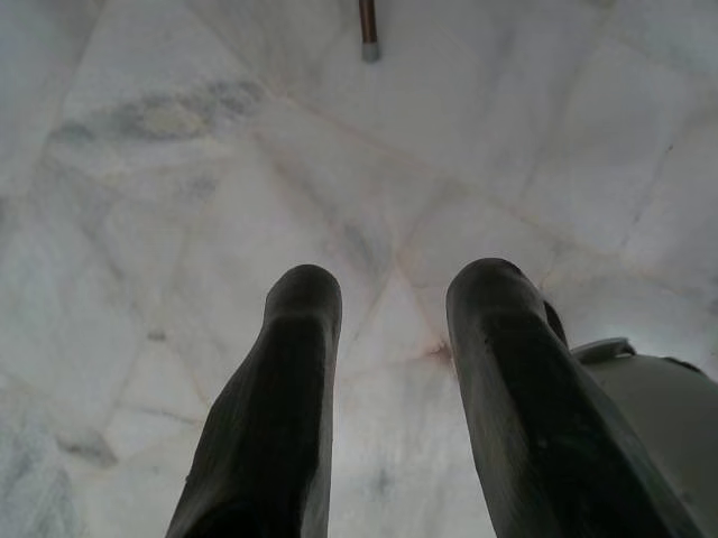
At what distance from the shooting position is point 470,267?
0.320 ft

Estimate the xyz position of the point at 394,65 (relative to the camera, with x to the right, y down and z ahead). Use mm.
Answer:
(44, -274, 614)

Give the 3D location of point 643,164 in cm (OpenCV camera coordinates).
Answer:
(34.7, -12.9, 55.9)

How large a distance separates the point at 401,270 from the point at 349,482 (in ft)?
1.012

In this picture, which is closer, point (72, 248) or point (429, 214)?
point (429, 214)

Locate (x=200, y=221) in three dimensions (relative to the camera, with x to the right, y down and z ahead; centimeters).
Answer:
(-23.5, -6.9, 66.4)

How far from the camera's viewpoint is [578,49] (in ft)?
1.863

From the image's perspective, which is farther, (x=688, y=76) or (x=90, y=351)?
(x=90, y=351)

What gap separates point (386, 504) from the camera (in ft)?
2.079

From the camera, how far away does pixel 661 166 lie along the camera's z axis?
556 mm

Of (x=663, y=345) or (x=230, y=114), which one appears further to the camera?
(x=230, y=114)

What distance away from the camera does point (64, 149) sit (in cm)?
72.3

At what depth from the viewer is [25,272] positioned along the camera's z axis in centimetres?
73.3

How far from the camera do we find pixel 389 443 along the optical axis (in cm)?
62.9

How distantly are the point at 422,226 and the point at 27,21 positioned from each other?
0.749m

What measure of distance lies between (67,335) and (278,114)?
48.3 cm

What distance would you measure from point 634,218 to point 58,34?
910mm

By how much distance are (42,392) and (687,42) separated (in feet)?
3.425

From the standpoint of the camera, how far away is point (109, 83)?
0.707 m

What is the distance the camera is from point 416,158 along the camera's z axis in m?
0.604

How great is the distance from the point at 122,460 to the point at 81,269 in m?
0.306
